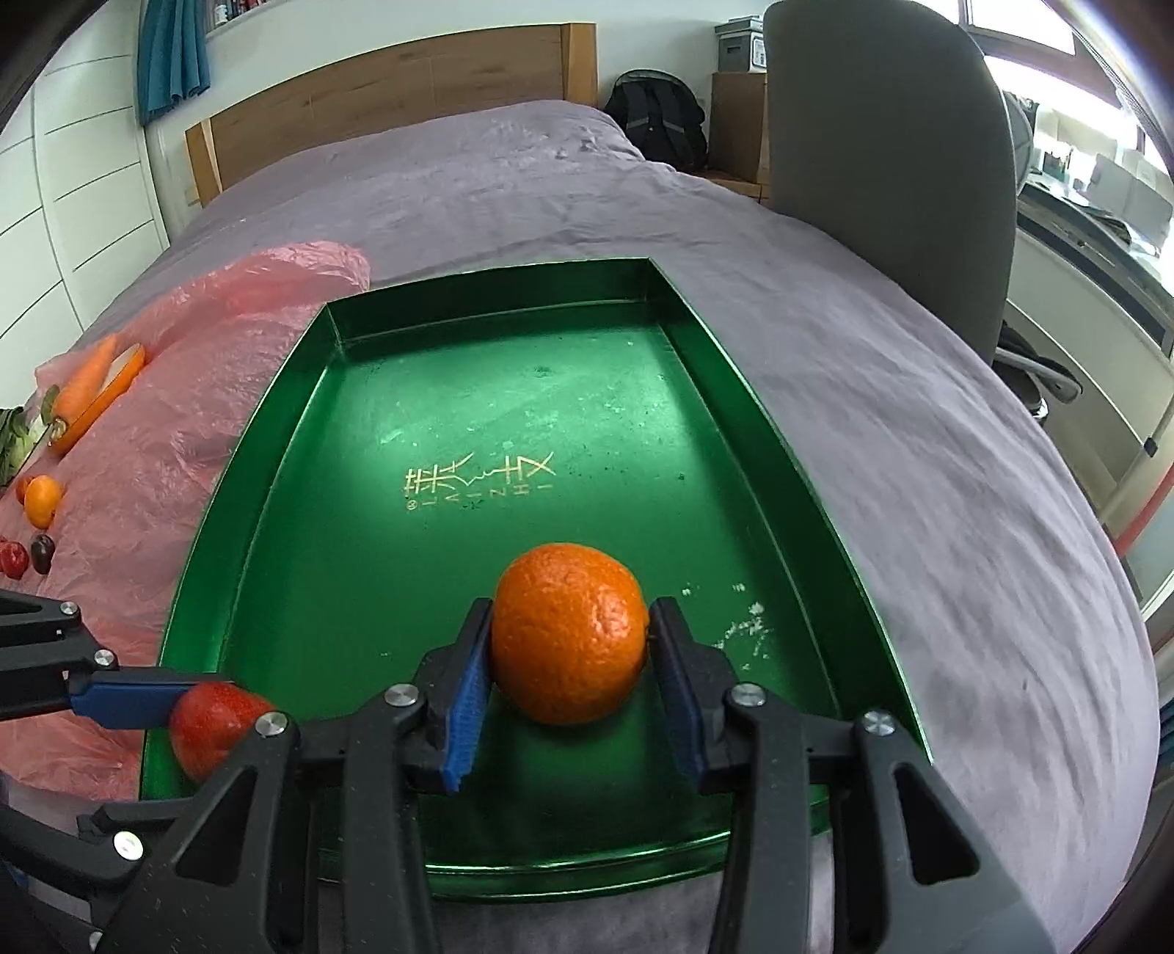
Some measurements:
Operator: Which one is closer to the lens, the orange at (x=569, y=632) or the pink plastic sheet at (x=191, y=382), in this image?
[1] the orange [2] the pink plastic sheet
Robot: 1
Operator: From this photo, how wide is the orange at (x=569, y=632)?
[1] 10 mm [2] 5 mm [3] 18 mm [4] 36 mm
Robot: 4
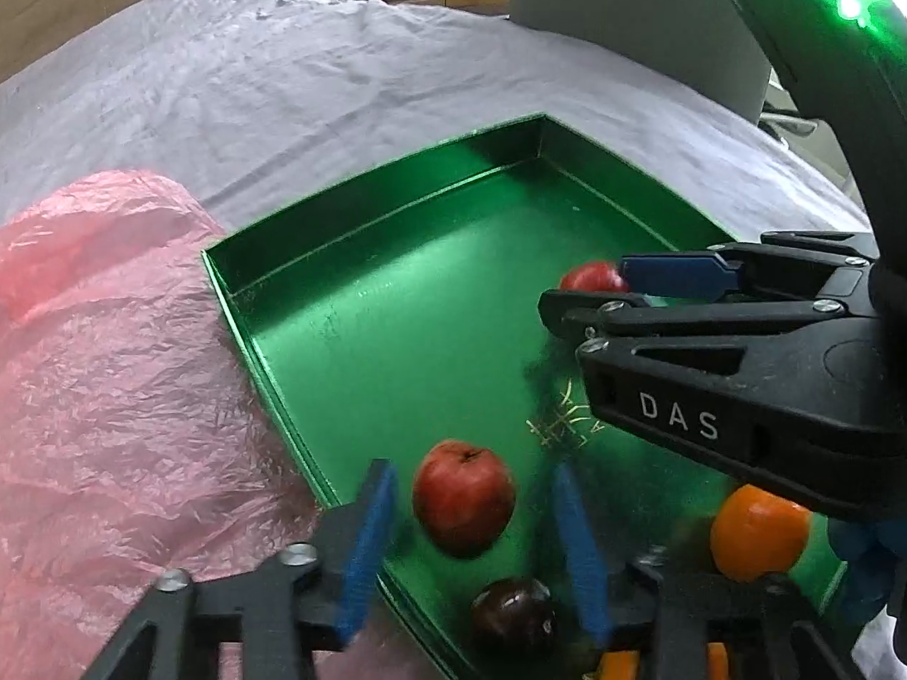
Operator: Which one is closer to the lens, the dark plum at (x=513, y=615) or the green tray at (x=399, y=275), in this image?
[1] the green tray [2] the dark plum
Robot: 2
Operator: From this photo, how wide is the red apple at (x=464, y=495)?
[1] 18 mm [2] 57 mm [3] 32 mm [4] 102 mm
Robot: 3
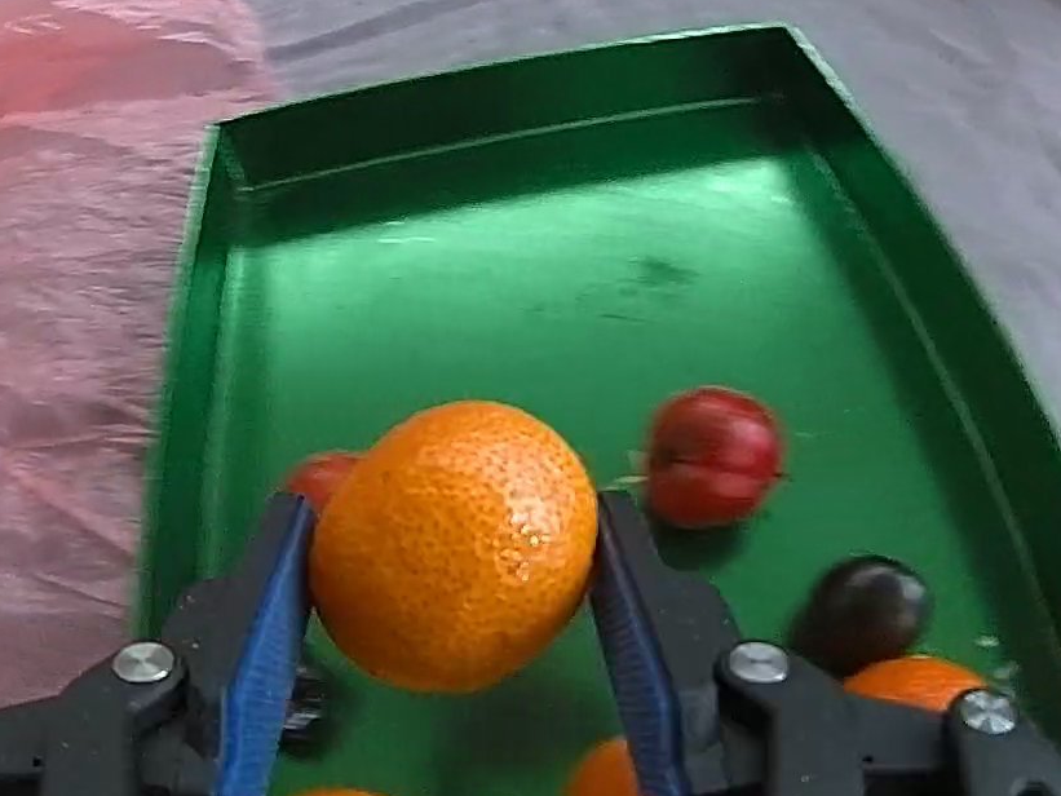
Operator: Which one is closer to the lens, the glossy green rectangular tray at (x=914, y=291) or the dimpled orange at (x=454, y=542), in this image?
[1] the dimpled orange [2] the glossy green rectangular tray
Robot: 1
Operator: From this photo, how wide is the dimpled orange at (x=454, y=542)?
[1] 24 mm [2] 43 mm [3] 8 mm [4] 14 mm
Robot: 2
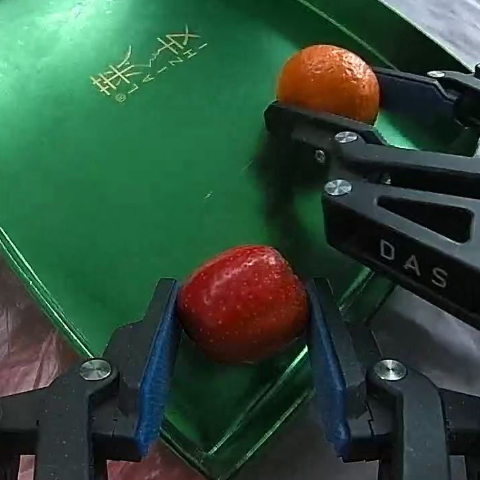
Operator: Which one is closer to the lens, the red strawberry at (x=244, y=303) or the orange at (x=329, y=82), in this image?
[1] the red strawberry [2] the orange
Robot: 1
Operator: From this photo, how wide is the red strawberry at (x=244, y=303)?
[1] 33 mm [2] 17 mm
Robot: 1
